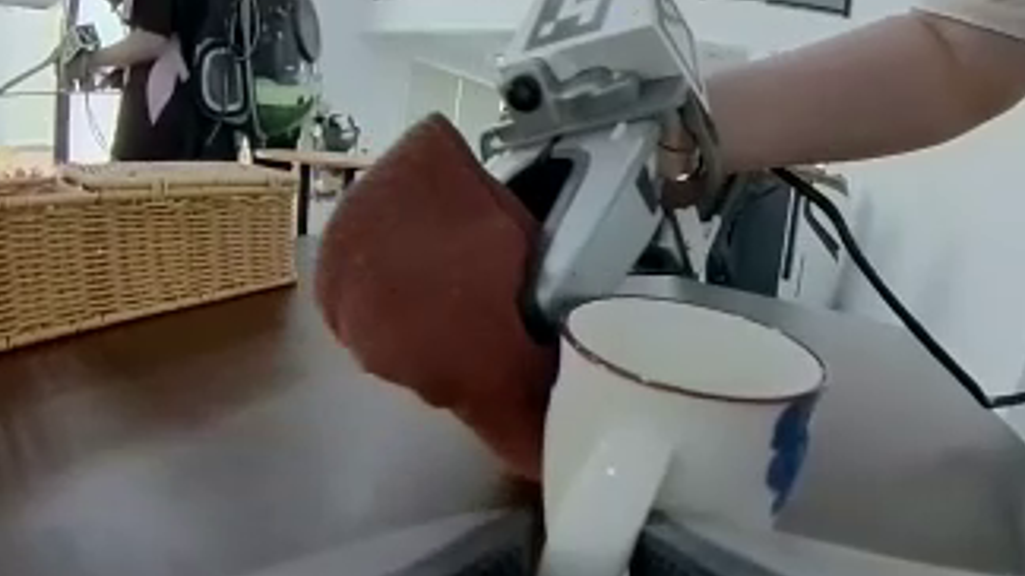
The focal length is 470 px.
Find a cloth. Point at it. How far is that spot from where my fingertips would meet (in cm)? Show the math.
Where the fingertips would meet: at (611, 487), depth ≈ 11.0 cm
Cloth: at (425, 257), depth ≈ 13.8 cm
Ahead = object depth − fingertip depth = 13.8 − 11.0 = 2.8 cm
Right of the fingertips ≈ -5.4 cm
Down from the fingertips ≈ -5.7 cm
Distance = √(ahead² + right² + down²) = √(2.8² + (-5.4)² + (-5.7)²) = 8.3 cm
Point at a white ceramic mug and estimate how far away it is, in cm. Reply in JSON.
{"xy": [678, 403], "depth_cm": 10.8}
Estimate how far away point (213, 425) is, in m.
0.192
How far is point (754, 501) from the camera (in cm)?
11.3
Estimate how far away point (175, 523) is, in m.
0.132
